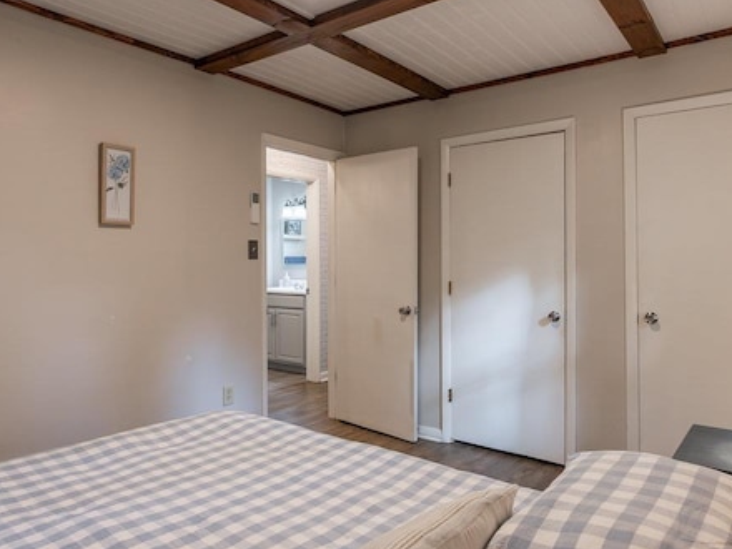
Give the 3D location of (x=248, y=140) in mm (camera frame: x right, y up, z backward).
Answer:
(-762, 868, -3443)

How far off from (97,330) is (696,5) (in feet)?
10.5

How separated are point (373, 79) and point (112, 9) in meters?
1.59

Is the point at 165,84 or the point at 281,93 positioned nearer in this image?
the point at 165,84

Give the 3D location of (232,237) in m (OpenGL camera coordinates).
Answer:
(-0.84, 0.24, -3.33)

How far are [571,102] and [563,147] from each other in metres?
0.27

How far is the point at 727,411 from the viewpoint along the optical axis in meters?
2.84

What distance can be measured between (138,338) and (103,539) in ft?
5.69

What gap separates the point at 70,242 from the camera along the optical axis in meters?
2.55

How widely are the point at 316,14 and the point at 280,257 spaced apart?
4765 millimetres

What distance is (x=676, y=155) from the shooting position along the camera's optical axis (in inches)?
116

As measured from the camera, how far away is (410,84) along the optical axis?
11.1 feet

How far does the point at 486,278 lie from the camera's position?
358cm

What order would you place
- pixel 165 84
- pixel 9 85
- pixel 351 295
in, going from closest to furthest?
pixel 9 85, pixel 165 84, pixel 351 295

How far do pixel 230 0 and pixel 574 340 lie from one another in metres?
2.60

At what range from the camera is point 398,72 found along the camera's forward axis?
10.5 ft

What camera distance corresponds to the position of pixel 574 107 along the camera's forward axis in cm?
325

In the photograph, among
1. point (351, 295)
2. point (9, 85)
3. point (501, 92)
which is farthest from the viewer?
point (351, 295)

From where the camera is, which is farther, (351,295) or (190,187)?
(351,295)

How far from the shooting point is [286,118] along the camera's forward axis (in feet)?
12.2

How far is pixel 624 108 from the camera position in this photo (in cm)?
309

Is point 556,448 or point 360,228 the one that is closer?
point 556,448

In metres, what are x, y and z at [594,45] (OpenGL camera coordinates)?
(1.23, 1.23, -2.94)
